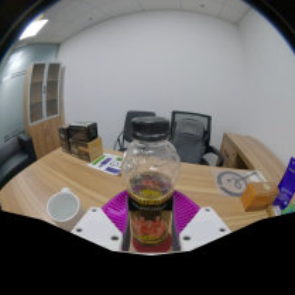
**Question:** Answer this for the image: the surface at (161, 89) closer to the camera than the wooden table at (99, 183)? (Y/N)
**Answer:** N

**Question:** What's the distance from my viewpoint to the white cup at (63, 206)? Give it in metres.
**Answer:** 0.222

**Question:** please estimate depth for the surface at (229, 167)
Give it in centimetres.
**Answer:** 87.4

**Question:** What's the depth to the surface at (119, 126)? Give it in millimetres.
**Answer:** 1808

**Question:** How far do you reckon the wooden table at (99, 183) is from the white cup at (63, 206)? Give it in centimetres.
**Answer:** 18.1

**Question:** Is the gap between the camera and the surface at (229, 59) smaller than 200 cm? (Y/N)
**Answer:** Y

